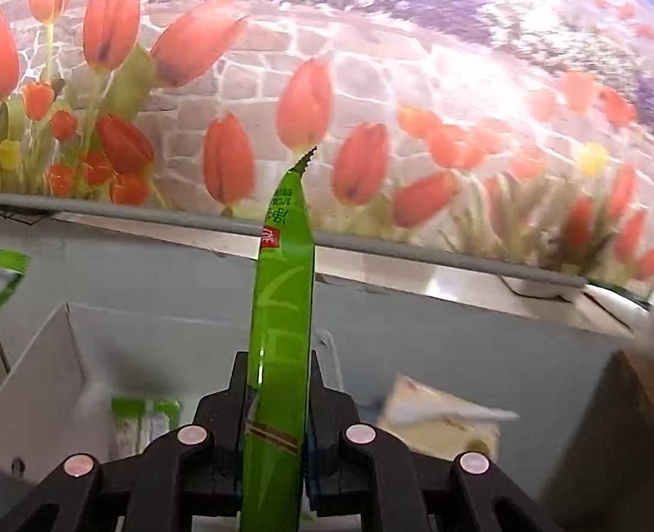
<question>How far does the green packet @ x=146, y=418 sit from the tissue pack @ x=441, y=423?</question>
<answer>Roughly 30 cm.</answer>
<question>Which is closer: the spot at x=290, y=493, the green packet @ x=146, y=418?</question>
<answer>The spot at x=290, y=493 is the nearer one.</answer>
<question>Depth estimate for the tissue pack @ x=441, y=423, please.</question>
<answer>Around 33 cm.</answer>
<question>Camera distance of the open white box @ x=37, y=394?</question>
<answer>I'd say 25 cm.</answer>
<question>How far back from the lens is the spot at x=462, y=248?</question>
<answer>The spot at x=462, y=248 sits about 44 cm away.</answer>
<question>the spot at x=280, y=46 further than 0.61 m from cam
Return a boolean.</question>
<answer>False</answer>
